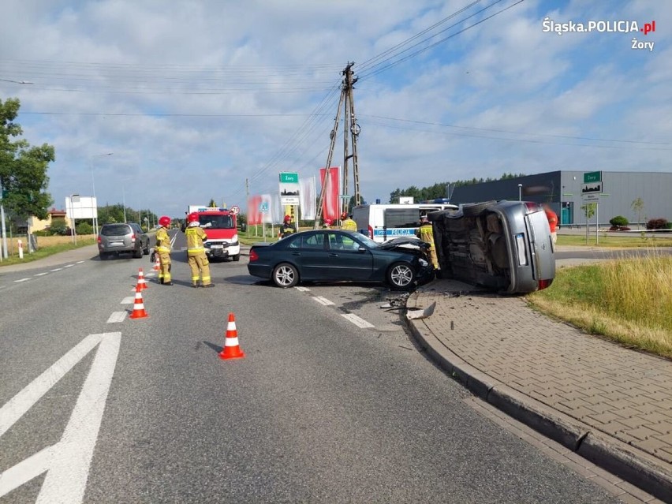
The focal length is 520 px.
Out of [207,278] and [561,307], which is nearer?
[561,307]

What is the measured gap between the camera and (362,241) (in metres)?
12.6

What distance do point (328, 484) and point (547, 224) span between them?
6939 millimetres

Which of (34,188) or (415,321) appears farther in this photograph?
(34,188)

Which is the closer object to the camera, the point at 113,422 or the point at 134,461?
the point at 134,461

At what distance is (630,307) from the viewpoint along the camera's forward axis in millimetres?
7969

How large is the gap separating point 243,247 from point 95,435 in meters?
28.6

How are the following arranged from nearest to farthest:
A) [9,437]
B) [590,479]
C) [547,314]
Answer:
[590,479] → [9,437] → [547,314]

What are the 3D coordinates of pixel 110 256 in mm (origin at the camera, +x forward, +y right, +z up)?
(27969, -12033, -253)

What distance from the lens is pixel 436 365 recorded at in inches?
236

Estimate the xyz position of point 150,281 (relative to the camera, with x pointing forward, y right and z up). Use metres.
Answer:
(14.95, -5.30, -0.83)

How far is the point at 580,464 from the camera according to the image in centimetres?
357

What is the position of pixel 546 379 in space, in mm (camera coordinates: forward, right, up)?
(4941, 1992, -1206)

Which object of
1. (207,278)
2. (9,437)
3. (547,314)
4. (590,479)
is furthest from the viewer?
(207,278)

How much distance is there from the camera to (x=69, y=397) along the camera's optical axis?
4938 millimetres

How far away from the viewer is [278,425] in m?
4.22

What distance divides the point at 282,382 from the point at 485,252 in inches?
224

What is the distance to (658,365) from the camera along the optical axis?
5270 millimetres

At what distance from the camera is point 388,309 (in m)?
9.71

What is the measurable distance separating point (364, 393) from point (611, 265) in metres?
7.93

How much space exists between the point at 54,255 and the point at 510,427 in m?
34.0

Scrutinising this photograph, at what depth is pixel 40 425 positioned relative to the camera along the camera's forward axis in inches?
168

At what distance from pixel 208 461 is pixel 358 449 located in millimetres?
1054
